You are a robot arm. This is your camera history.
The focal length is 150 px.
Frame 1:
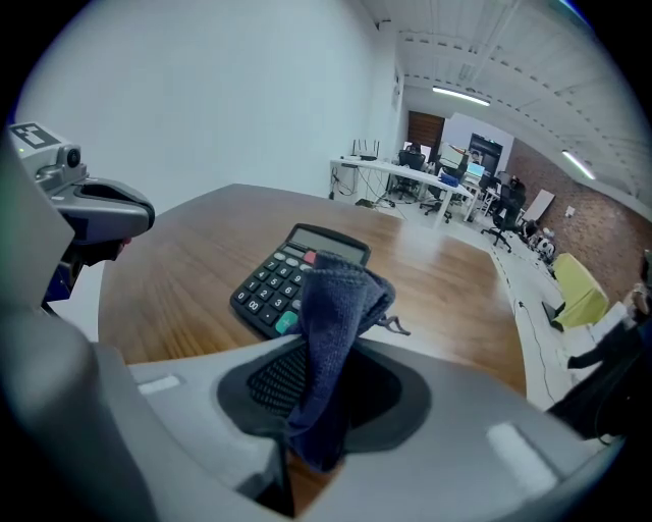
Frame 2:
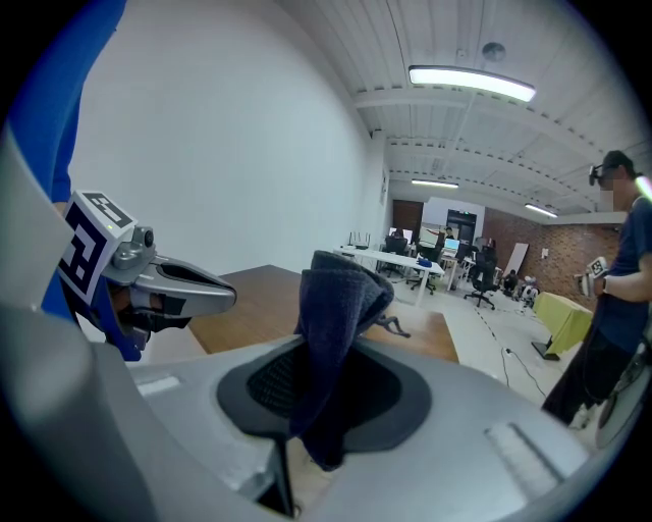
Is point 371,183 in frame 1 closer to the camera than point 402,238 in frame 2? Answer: Yes.
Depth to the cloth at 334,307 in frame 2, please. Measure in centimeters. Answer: 7.7
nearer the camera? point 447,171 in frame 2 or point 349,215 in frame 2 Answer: point 349,215 in frame 2
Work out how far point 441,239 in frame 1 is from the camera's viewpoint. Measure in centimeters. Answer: 31.1
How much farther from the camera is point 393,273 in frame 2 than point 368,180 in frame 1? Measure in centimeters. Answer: 153.4
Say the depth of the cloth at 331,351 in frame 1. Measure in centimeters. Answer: 7.4
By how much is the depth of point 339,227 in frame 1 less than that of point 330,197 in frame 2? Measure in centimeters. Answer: 117.1
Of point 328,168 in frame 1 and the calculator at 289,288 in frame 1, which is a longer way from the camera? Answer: point 328,168 in frame 1
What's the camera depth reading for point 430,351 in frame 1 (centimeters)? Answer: 13.0
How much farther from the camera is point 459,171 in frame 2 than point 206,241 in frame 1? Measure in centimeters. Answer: 231.7
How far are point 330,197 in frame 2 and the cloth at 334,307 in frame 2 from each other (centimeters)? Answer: 155.3
